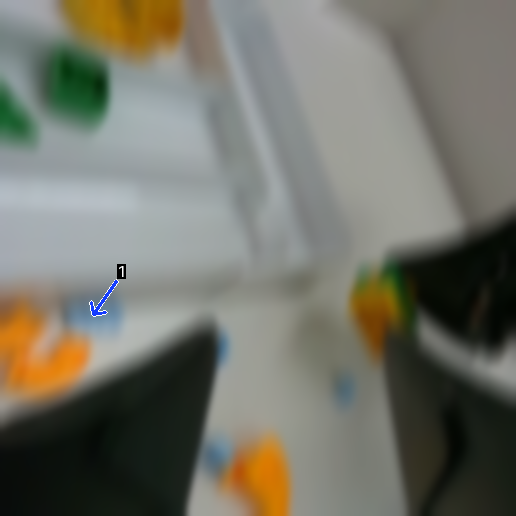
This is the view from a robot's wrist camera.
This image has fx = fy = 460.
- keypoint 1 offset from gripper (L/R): Left: 12.6 centimetres
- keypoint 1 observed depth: 25.8 centimetres
